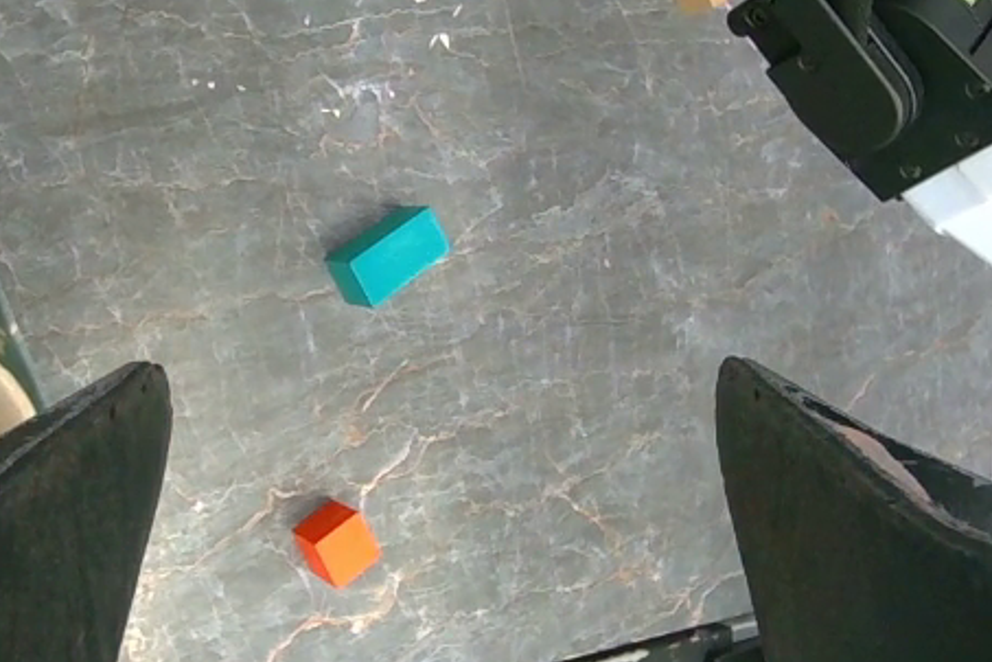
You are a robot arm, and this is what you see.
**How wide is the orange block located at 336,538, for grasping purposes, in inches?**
1.2 inches, roughly.

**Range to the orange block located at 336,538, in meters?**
The camera is 0.420 meters from the orange block located at 336,538.

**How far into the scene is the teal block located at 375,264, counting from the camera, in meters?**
0.426 meters.

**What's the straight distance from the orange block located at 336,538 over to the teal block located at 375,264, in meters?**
My estimate is 0.123 meters.

